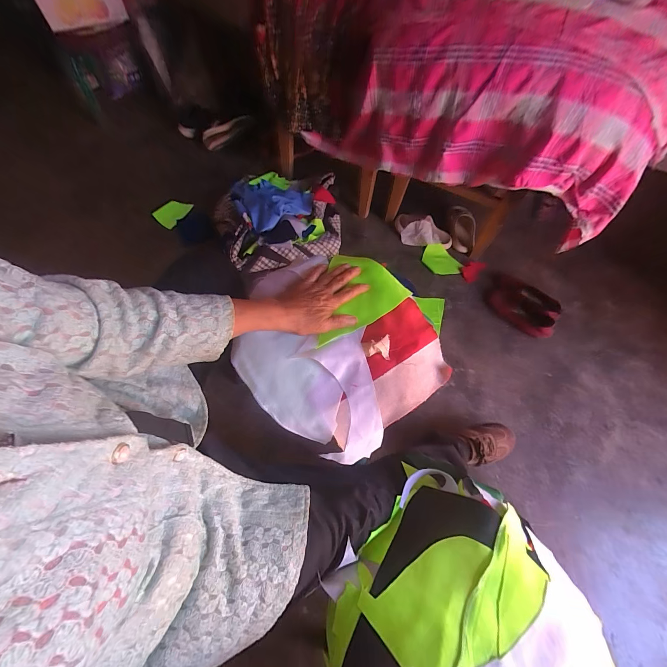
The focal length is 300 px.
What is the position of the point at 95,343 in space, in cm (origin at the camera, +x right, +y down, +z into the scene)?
(-24.2, 1.0, 30.5)

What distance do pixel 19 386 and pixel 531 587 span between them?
626 millimetres

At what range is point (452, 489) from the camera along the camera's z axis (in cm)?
52.1

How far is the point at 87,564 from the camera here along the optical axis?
0.652 ft

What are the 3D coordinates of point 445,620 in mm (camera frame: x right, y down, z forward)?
(144, 368, 386)

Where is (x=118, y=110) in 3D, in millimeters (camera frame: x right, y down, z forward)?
(-955, -991, 1336)

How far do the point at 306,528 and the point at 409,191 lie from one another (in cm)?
105.3

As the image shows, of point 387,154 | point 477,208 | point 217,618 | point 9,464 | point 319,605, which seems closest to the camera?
point 9,464

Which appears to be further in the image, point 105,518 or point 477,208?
point 477,208

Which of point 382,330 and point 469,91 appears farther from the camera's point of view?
point 469,91

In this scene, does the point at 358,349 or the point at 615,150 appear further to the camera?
the point at 615,150

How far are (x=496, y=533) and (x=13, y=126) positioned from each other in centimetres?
201.0

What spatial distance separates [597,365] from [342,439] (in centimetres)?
94.7

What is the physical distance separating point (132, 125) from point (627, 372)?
2.11 metres

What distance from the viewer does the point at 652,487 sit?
30.95 inches

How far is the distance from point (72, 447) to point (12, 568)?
6.7 cm

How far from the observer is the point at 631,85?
55.1cm

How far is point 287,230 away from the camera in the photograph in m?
0.98

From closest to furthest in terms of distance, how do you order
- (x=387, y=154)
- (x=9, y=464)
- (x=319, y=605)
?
(x=9, y=464), (x=319, y=605), (x=387, y=154)

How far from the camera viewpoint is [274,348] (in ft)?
1.49

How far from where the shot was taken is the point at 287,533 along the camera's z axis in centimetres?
41.1

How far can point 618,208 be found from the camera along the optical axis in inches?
26.35

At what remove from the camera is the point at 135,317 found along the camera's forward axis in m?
0.34
